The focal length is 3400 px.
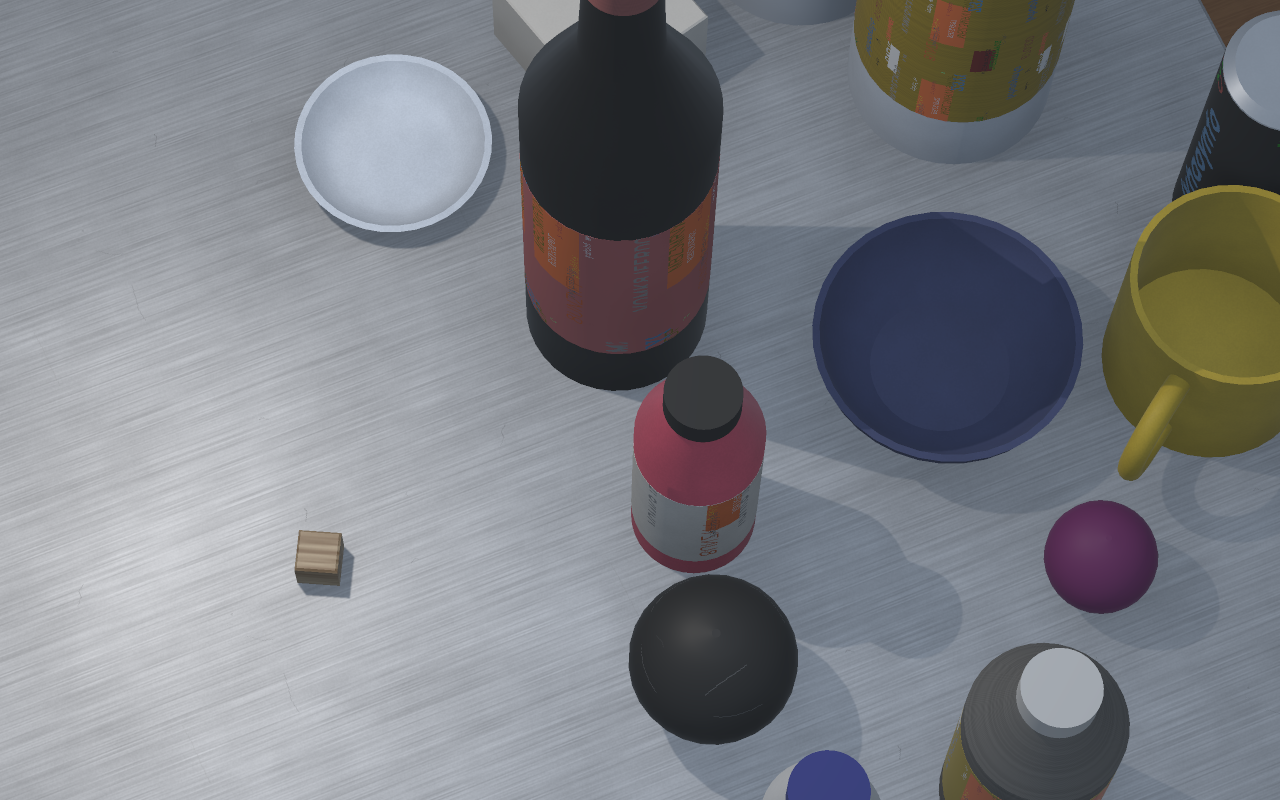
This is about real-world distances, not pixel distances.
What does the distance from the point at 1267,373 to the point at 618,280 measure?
292mm

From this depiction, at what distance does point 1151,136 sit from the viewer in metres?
1.462

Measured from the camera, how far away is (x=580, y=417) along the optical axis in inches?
55.51

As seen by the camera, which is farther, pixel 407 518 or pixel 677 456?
pixel 407 518

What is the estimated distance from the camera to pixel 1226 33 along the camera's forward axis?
2433mm

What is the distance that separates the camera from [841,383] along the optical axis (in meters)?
1.397

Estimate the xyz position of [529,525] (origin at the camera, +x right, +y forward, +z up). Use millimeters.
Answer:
(-45, 1392, -51)

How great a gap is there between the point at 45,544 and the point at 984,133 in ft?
1.396

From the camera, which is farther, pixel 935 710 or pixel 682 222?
pixel 935 710

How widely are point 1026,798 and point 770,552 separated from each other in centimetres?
18.5

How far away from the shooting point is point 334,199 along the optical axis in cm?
143.4

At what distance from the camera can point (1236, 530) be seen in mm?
1396

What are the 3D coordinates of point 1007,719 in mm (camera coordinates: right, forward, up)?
(134, 1241, -116)

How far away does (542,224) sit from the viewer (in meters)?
1.294

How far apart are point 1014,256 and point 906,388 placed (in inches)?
2.78

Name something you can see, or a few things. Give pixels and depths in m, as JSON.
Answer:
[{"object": "cube", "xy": [319, 557], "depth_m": 1.367}, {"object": "ball", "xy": [1101, 557], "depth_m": 1.344}]

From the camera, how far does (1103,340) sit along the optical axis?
142.4 cm

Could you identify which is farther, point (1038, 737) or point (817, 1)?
point (817, 1)
